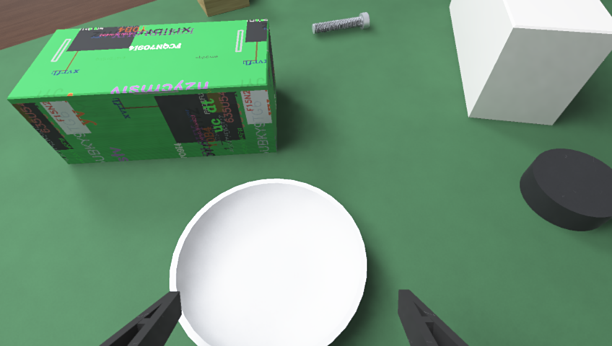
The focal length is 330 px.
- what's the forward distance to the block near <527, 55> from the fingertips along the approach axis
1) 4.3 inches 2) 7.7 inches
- 1)
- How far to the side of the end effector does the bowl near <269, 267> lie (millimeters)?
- 15 millimeters to the left
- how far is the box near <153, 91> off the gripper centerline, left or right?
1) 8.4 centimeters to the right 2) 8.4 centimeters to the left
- 2)
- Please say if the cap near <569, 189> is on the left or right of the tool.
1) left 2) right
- 2)
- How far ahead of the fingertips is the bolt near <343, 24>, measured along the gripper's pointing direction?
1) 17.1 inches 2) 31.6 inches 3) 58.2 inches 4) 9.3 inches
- 4)
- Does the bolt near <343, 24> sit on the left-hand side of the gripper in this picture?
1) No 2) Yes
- 1)
